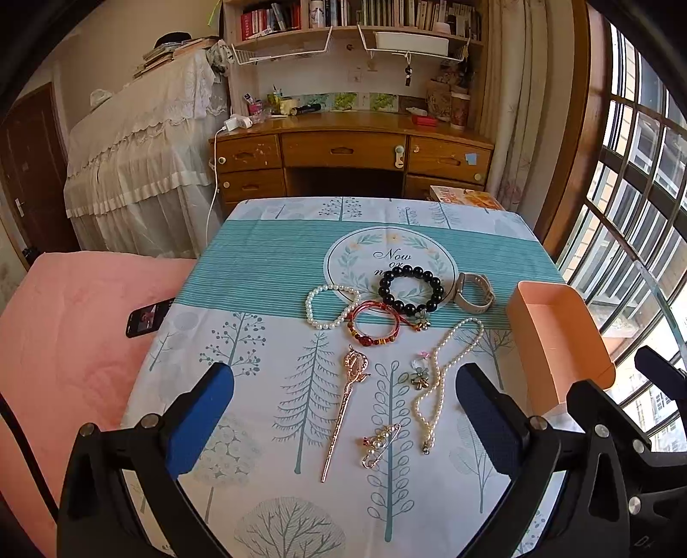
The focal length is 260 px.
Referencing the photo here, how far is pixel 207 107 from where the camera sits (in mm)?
911

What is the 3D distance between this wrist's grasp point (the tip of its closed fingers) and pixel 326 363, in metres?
0.160

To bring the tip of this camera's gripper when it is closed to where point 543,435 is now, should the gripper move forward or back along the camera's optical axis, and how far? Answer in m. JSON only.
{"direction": "back", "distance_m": 0.076}

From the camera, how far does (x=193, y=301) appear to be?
0.351 m

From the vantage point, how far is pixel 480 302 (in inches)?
13.15

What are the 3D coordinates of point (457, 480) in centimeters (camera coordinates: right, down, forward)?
(10.9, 17.8, 18.4)

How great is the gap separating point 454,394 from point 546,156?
36.09 inches

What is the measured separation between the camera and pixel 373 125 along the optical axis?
0.856 m

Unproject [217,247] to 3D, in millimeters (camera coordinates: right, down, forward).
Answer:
(-227, -81, 441)

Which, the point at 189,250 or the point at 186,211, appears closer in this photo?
the point at 186,211

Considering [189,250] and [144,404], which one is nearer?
[144,404]

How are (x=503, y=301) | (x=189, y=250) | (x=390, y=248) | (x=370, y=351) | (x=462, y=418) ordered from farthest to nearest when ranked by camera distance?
(x=189, y=250) → (x=390, y=248) → (x=503, y=301) → (x=370, y=351) → (x=462, y=418)

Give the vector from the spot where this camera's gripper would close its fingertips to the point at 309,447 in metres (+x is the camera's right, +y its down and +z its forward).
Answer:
(-0.030, 0.113, 0.087)

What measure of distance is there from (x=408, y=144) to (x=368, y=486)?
1.003m

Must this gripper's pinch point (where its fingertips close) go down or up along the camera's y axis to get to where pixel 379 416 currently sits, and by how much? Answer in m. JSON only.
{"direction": "down", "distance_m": 0.089}

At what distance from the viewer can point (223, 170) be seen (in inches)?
39.98

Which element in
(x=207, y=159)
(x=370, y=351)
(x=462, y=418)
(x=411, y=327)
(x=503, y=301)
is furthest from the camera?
(x=207, y=159)

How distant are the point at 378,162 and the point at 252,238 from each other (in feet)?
2.257

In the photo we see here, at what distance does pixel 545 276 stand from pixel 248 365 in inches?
19.18

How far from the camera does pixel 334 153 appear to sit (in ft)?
3.044

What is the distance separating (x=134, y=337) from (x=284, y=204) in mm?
463

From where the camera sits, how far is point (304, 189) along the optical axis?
112.4 cm

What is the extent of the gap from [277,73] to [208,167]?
0.676m

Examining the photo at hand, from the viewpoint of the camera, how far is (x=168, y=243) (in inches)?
49.21

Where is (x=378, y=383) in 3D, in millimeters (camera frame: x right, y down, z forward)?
(39, 96, 264)

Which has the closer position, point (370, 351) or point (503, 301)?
point (370, 351)

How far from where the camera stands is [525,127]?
0.646 metres
